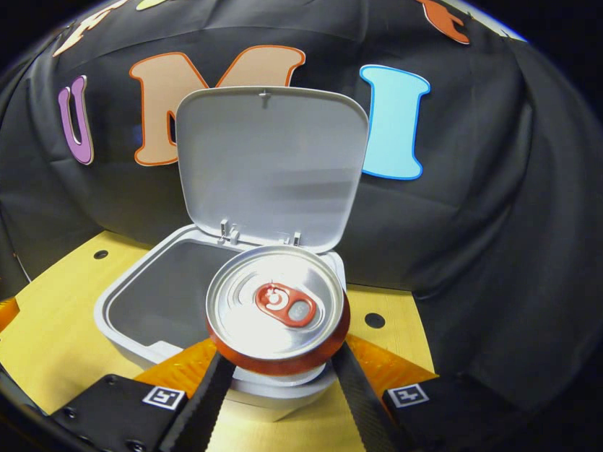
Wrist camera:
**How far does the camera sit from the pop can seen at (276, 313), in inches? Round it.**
Along the camera's viewing axis, the pop can seen at (276, 313) is 3in out.

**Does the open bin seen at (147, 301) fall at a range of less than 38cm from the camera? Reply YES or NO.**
YES

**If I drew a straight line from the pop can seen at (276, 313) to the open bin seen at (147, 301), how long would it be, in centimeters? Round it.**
The Euclidean distance from the pop can seen at (276, 313) to the open bin seen at (147, 301) measures 18cm.

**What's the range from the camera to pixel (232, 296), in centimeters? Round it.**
The range from the camera to pixel (232, 296) is 10cm.

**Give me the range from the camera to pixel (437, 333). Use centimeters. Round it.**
Pixel (437, 333) lies at roughly 62cm from the camera.

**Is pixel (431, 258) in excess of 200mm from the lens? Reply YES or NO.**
YES

